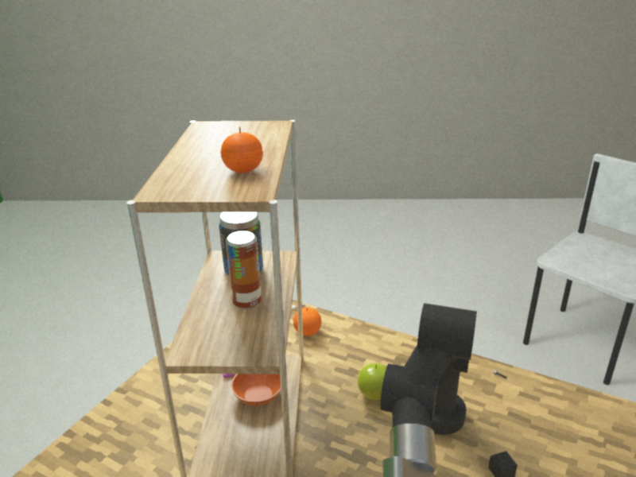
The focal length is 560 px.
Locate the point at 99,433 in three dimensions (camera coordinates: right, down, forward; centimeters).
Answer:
(-44.5, 39.8, 114.8)

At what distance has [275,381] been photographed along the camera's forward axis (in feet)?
4.021

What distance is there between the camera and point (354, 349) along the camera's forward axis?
1367 mm

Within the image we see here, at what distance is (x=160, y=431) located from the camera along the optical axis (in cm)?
115.1

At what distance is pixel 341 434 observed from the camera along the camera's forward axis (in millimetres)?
1135

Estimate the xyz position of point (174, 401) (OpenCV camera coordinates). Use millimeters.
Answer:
(-312, 355, 1223)

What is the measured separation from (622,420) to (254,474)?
0.753 metres

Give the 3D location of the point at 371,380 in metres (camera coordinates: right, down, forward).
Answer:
(0.113, 0.298, 1.181)

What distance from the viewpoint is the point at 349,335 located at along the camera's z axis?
141.6 centimetres

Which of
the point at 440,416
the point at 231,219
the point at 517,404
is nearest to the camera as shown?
the point at 231,219

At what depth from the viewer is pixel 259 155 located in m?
0.814

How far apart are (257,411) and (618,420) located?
2.436 ft

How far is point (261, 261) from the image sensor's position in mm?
1112

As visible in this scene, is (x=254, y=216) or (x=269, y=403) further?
(x=269, y=403)

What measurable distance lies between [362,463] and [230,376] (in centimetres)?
35.9

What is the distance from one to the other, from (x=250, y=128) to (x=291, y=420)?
0.590 metres

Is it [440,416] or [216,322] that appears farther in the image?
[440,416]

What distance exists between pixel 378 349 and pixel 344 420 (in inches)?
9.63

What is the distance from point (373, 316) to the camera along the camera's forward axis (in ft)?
9.534

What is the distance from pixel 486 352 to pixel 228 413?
1778mm

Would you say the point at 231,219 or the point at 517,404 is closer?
the point at 231,219

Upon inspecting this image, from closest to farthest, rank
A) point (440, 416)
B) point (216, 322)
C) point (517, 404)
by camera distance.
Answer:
point (216, 322) < point (440, 416) < point (517, 404)

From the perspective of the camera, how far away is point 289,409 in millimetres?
1176
